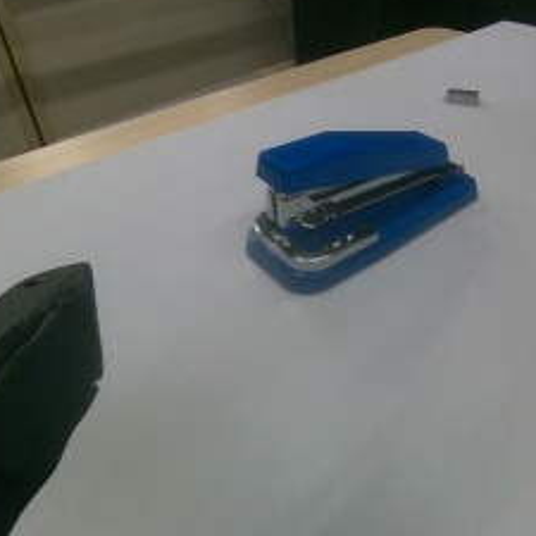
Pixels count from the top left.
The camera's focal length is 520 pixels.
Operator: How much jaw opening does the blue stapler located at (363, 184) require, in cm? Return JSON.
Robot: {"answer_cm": 6.6}
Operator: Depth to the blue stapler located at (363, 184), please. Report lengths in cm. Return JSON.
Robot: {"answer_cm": 25.9}
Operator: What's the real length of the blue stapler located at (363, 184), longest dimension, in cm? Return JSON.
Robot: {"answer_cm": 11.5}
